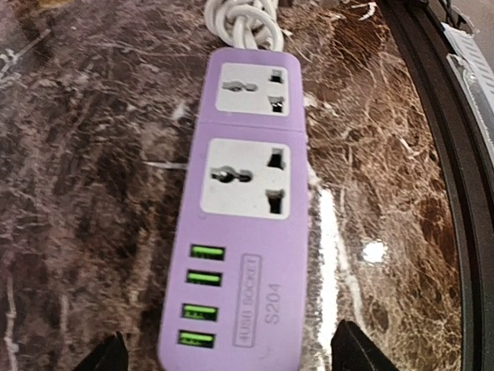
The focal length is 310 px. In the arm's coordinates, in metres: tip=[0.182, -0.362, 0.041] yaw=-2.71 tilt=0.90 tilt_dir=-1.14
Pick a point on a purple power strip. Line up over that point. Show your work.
Purple power strip: pixel (245, 345)
Going straight down, the gripper lands at: (218, 350)
Gap right in the picture ≈ 0.009 m
Gap up in the picture ≈ 0.001 m
Picture right, in the arm's axes = (cos(yaw), sin(yaw)) = (cos(-2.71), sin(-2.71)) = (-0.908, -0.418)
Picture up, in the arm's axes = (-sin(yaw), cos(yaw)) = (0.418, -0.908)
Move = gap right · picture right + gap up · picture up = 0.009 · (-0.908, -0.418) + 0.001 · (0.418, -0.908) = (-0.008, -0.005) m
Target = tip + move = (0.182, -0.362) + (-0.008, -0.005) = (0.174, -0.367) m
Length of the move = √((-0.008)² + (-0.005)²) = 0.009 m
Lined up before moving (within 0.02 m)? 0.009 < 0.02, so yes
